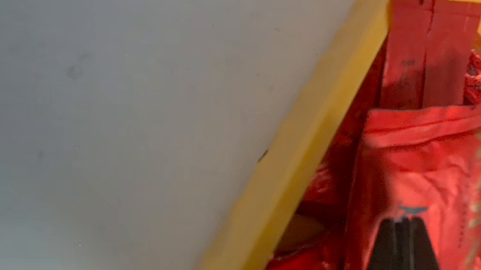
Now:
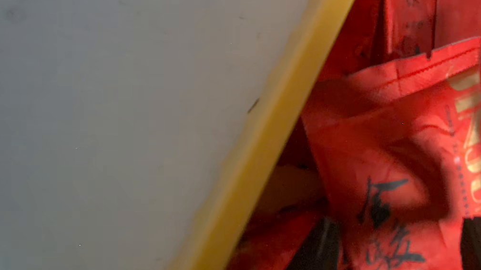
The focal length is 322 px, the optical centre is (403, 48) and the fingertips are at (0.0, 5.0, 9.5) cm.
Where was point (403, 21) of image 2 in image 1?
[395, 101]
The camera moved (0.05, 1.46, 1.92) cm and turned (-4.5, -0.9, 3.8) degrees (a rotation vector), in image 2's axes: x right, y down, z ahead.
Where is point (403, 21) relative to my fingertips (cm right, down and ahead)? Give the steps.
Same point in image 1: (395, 101)
Lens distortion: small, but non-square pixels can throw off triangulation
Depth by eye ~ 8.7 cm
Right of the camera = (x - centre x) * depth / focal length = (403 - 403) * 8.7 / 322 = 0.0 cm
Down from the camera = (y - centre y) * depth / focal length = (21 - 48) * 8.7 / 322 = -0.7 cm
Offset = (right, down, depth) - fingertips = (0.0, -0.7, 8.7) - (0.0, 5.0, 9.5) = (0.0, -5.7, -0.8) cm
If I closed now, would that point be between the fingertips? no
